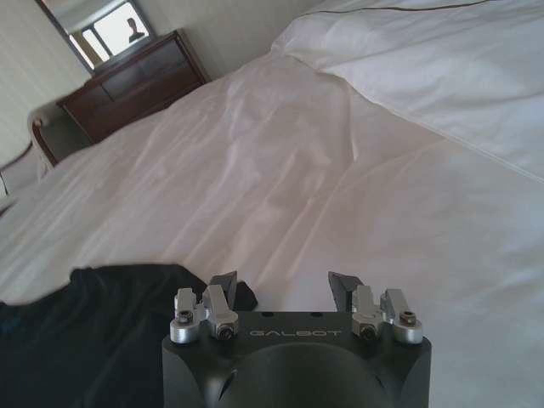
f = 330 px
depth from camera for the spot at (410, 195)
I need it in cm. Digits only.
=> 29.6
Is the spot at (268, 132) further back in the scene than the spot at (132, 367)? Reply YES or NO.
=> YES
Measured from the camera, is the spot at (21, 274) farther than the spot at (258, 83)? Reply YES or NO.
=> NO
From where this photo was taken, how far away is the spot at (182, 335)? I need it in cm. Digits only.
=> 12.1
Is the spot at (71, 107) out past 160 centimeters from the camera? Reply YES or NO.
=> YES
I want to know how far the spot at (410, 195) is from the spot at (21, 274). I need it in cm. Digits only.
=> 65.0
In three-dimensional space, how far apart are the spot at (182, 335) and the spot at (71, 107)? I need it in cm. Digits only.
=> 318.2
